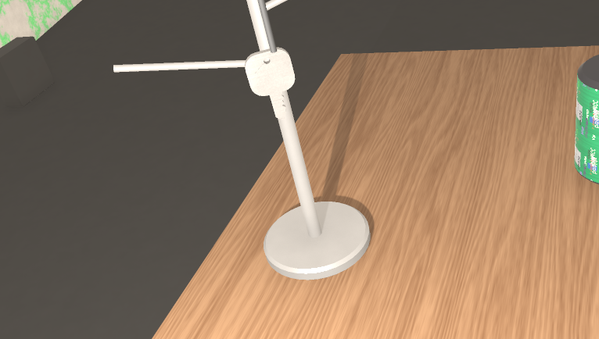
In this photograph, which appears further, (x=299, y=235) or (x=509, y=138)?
(x=509, y=138)

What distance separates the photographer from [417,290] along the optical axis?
1.839 ft

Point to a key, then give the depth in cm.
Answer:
[270,76], 39.3 cm

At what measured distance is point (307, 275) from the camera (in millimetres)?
592

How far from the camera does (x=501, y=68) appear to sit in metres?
0.849

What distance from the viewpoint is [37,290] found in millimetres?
1800

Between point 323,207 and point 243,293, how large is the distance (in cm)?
12.3

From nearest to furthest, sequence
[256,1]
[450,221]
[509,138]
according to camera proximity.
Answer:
[256,1] < [450,221] < [509,138]

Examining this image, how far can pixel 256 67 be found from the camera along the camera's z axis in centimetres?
38.9

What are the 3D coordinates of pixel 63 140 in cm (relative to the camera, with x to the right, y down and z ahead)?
(-92.4, -11.2, 253.5)

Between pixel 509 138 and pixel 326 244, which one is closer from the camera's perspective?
pixel 326 244

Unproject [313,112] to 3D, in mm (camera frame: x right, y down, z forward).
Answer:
(18, -75, 857)

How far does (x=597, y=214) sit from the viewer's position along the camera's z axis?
23.29 inches

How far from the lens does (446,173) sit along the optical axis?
689mm

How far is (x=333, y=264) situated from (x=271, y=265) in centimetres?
6.3

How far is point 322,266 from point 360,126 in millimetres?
261

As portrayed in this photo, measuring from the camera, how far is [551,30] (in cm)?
243.6

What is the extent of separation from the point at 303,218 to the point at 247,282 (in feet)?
0.288
